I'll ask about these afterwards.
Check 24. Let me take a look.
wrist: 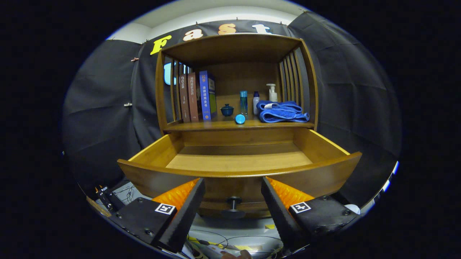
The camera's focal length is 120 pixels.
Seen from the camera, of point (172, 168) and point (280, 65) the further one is point (280, 65).
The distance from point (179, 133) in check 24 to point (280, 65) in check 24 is 26.3 inches.
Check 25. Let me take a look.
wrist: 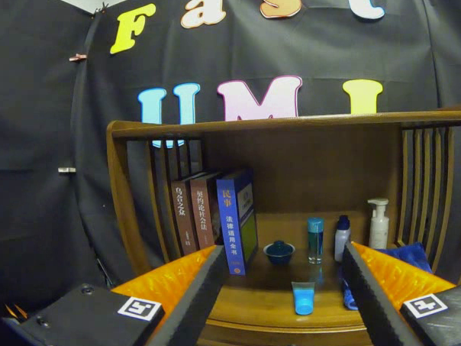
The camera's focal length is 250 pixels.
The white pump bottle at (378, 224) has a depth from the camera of 18.7 inches.
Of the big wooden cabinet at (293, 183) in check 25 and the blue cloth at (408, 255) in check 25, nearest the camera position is the blue cloth.
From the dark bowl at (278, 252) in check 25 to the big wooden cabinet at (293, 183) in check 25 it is 7.9 inches.
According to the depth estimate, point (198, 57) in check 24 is 17.2 inches from the camera.
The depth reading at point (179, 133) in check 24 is 17.1 inches.
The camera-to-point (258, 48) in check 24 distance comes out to 14.0 inches.
